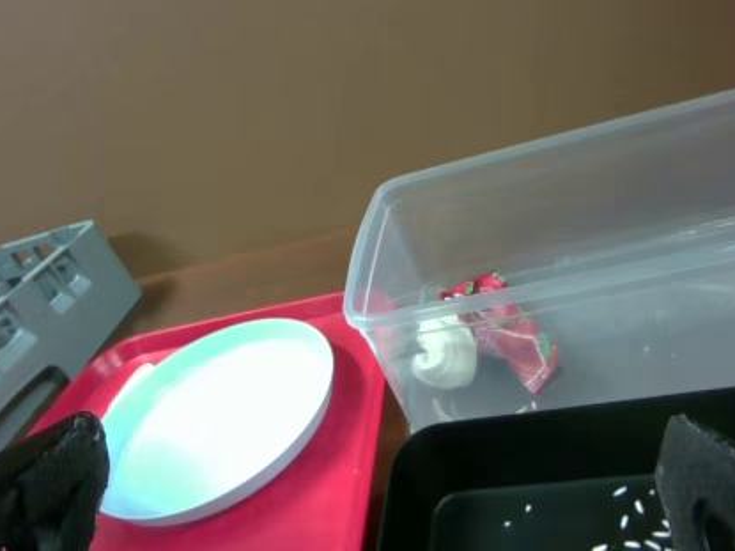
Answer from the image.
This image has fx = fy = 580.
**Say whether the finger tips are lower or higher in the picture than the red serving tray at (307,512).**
Higher

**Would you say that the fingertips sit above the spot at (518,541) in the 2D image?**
Yes

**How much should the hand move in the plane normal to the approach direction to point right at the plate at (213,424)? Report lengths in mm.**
Left: 122mm, down: 224mm

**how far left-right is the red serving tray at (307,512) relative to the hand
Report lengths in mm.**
Left: 42mm

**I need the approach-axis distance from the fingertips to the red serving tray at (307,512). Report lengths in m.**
Roughly 0.150m

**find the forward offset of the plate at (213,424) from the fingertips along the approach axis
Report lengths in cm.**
Roughly 24.1cm

